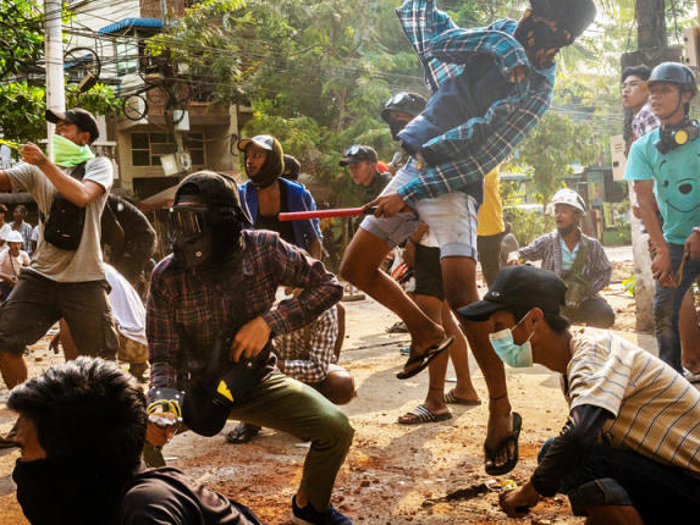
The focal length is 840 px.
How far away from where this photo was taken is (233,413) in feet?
11.7

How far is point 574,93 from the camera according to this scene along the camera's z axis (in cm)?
3121

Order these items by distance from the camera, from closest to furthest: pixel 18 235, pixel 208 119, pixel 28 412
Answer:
pixel 28 412 → pixel 18 235 → pixel 208 119

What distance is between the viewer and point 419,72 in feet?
81.6

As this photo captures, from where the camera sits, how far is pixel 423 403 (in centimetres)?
622

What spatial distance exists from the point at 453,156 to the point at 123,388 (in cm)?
298

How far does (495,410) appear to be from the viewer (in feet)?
13.7

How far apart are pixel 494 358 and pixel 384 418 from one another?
1909 mm

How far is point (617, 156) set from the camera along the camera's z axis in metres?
34.9

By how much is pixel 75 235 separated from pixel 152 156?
2424cm

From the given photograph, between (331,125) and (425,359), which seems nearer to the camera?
(425,359)

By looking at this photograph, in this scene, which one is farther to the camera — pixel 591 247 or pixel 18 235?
pixel 18 235

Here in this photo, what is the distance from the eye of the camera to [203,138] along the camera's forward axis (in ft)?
97.4

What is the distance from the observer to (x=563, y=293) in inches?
130

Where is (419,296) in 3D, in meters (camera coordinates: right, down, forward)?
(0.52, 0.26, 6.49)

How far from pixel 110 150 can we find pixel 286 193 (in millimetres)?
23779

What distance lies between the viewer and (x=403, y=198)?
185 inches

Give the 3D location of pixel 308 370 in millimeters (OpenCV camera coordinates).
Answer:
(-227, 586, 4536)

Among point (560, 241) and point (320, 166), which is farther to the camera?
point (320, 166)

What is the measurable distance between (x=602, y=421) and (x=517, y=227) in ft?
80.2

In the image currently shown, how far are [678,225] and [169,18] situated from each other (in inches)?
980

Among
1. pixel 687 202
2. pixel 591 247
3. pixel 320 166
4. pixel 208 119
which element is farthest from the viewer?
pixel 208 119

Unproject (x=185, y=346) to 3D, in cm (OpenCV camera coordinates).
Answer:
(-73, 37, 366)
